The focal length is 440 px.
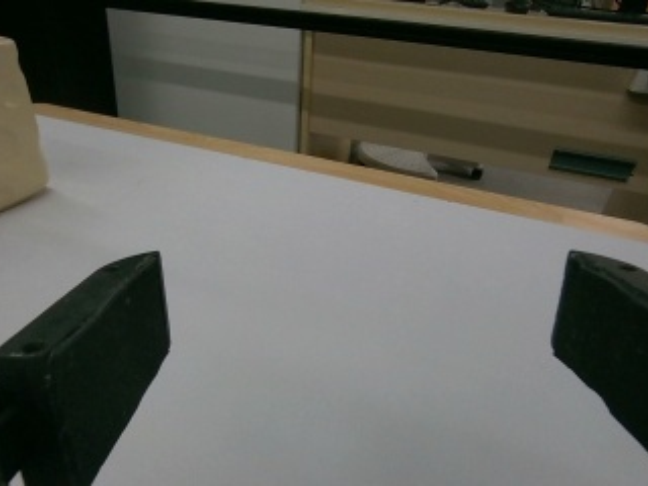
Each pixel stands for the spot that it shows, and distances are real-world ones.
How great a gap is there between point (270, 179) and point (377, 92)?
1102mm

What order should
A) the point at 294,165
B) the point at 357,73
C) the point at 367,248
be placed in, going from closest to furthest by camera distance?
the point at 367,248, the point at 294,165, the point at 357,73

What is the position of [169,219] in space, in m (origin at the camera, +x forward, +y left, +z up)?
(0.319, 0.112, 0.017)

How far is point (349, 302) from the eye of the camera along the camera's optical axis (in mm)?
251

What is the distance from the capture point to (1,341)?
0.676ft

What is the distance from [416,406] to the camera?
19.1 cm

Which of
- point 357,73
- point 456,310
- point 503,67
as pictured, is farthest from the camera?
point 357,73

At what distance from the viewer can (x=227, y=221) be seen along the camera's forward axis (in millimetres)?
323

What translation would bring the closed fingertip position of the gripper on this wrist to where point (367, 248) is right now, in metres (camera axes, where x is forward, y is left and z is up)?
(0.192, -0.021, 0.003)

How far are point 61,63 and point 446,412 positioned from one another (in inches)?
61.61

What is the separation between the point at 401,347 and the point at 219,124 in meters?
1.548

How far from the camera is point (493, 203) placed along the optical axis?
1.429 feet

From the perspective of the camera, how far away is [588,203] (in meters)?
1.880

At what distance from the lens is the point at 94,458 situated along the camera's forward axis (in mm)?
68

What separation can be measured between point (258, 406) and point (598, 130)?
1352mm

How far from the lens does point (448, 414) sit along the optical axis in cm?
18.9

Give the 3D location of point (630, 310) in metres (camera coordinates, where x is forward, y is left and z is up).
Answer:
(0.076, -0.053, -0.012)

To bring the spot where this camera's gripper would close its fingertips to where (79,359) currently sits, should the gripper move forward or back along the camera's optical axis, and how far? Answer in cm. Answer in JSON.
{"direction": "back", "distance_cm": 4.9}

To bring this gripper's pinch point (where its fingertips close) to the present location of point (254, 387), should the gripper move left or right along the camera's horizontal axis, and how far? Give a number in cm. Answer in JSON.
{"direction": "left", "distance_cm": 3.9}

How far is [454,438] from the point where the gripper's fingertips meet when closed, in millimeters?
108

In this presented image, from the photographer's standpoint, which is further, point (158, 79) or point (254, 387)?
point (158, 79)

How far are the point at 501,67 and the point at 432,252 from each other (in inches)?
44.44

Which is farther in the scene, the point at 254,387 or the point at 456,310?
the point at 456,310

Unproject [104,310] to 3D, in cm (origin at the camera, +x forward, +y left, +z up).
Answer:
(7.1, 3.5, -1.1)

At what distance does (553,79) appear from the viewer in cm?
119.4

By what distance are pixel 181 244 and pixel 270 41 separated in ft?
4.257

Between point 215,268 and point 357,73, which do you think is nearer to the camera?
point 215,268
